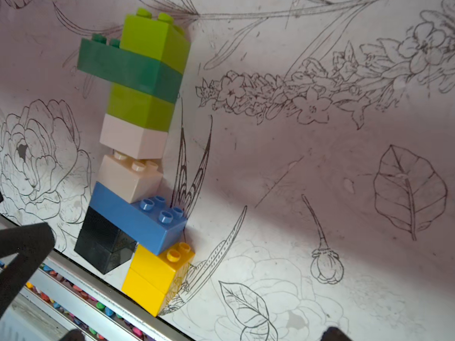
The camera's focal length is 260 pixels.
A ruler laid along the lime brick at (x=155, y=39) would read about 4.3 cm.
